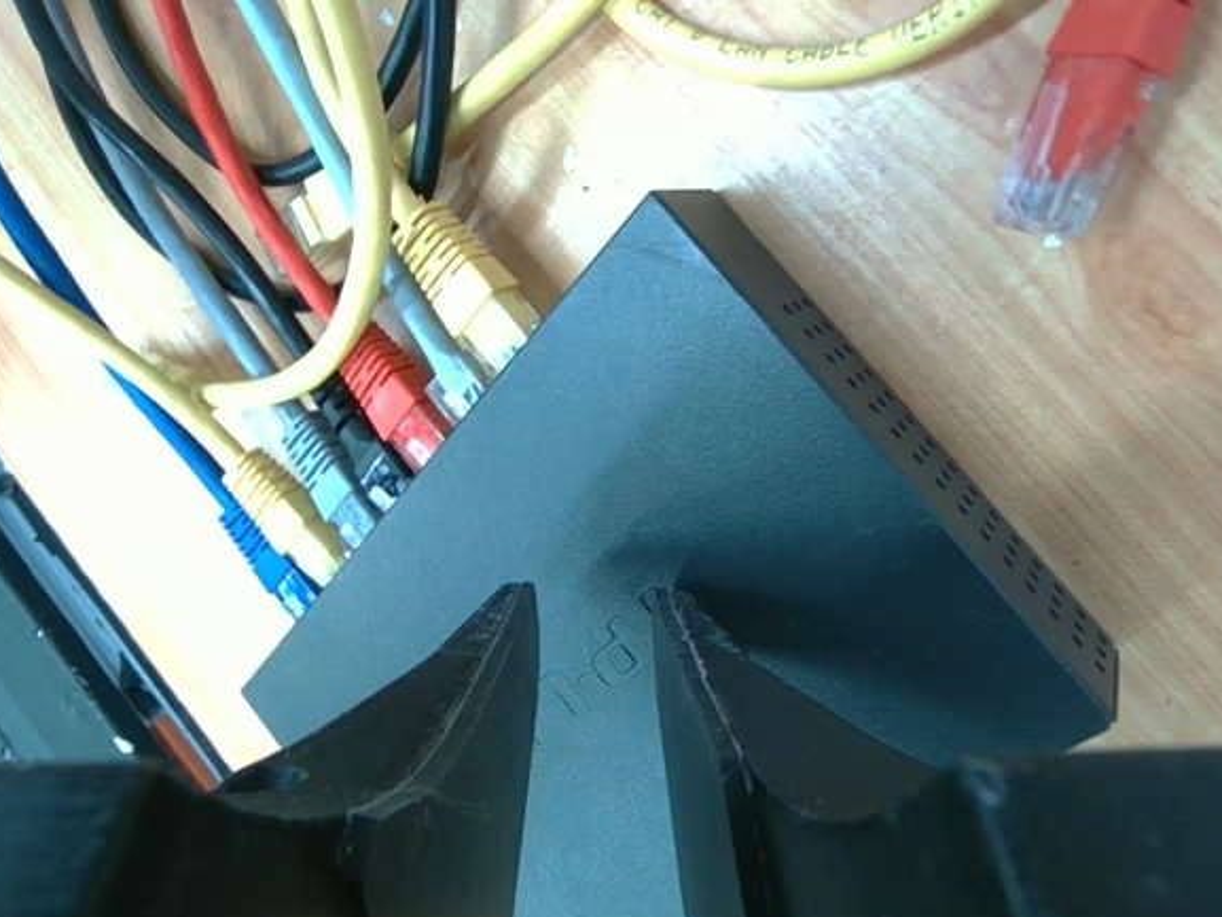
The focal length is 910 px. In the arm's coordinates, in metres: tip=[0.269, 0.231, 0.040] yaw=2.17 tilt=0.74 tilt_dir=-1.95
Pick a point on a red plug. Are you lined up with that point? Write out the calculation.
Red plug: at (1136, 64)
Where the gripper would land if lowered straight down: (616, 600)
Gap right in the picture ≈ 0.067 m
Gap up in the picture ≈ 0.080 m
Picture right, in the arm's axes = (cos(yaw), sin(yaw)) = (cos(2.17), sin(2.17)) = (-0.564, 0.826)
Picture up, in the arm's axes = (-sin(yaw), cos(yaw)) = (-0.826, -0.564)
Move = gap right × picture right + gap up × picture up = 0.067 × (-0.564, 0.826) + 0.080 × (-0.826, -0.564) = (-0.104, 0.010) m
Target = tip + move = (0.269, 0.231) + (-0.104, 0.010) = (0.165, 0.241) m
Length of the move = √((-0.104)² + 0.010²) = 0.104 m
Lined up (within 0.02 m)? 0.104 ≥ 0.02, so no
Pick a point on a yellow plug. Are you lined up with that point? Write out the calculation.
Yellow plug: at (471, 286)
Where the gripper would land if lowered straight down: (616, 600)
Gap right in the picture ≈ -0.033 m
Gap up in the picture ≈ 0.051 m
Picture right, in the arm's axes = (cos(yaw), sin(yaw)) = (cos(2.17), sin(2.17)) = (-0.564, 0.826)
Picture up, in the arm's axes = (-sin(yaw), cos(yaw)) = (-0.826, -0.564)
Move = gap right × picture right + gap up × picture up = -0.033 × (-0.564, 0.826) + 0.051 × (-0.826, -0.564) = (-0.024, -0.056) m
Target = tip + move = (0.269, 0.231) + (-0.024, -0.056) = (0.245, 0.175) m
Length of the move = √((-0.024)² + (-0.056)²) = 0.061 m
Lined up (within 0.02 m)? 0.061 ≥ 0.02, so no
